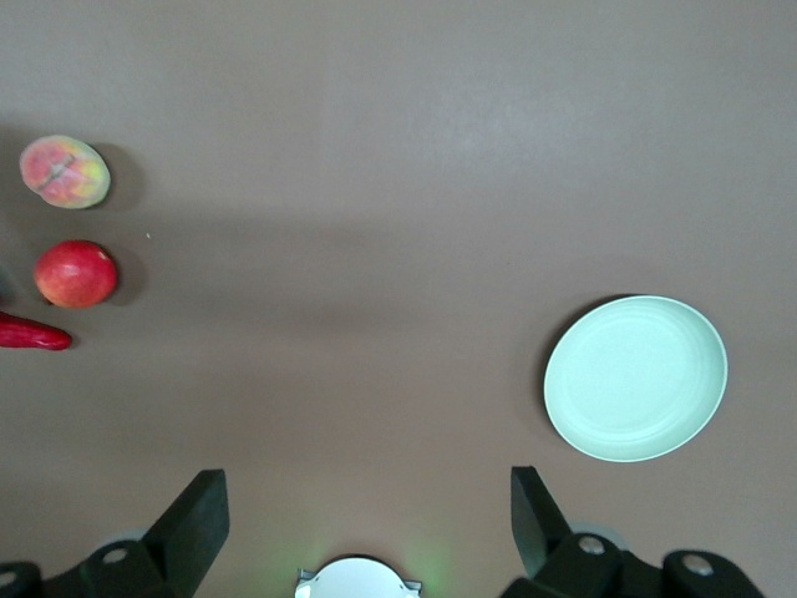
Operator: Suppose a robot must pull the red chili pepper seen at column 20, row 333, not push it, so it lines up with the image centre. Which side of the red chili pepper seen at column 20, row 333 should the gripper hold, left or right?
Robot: Right.
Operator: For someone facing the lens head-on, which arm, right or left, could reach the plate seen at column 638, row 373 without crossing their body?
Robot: Left.
